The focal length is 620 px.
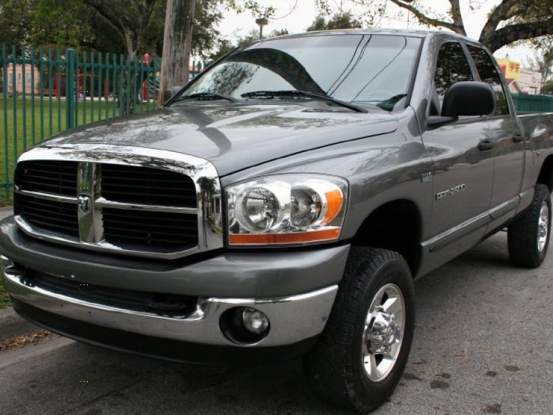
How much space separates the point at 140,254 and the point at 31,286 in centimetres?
68

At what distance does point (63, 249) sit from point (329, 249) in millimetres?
1229

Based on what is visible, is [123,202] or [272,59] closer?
[123,202]

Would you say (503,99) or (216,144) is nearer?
(216,144)

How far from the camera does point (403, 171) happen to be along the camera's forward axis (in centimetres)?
307

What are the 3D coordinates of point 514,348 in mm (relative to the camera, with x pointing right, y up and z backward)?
(1477, -877, -3829)

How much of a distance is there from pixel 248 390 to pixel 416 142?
1.58m

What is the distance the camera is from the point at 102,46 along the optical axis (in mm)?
38592

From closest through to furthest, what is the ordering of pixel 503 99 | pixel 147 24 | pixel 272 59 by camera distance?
pixel 272 59
pixel 503 99
pixel 147 24

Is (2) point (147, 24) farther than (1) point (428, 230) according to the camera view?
Yes

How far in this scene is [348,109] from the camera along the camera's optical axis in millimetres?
3428

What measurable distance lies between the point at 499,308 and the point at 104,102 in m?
6.07

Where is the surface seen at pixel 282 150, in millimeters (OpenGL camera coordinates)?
(27, 246, -2678)

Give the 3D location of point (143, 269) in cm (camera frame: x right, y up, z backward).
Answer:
(-54, -25, -253)

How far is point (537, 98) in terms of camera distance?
2265 centimetres

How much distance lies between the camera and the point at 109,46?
38526 mm

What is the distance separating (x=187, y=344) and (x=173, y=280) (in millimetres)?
273

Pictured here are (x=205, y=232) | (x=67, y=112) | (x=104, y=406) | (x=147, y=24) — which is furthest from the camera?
(x=147, y=24)

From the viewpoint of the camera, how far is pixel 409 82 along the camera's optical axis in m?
3.61

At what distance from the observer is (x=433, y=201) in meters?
3.40

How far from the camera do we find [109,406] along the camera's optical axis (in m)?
3.07

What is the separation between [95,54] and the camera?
29.1 ft

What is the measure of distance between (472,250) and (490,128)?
7.78 feet
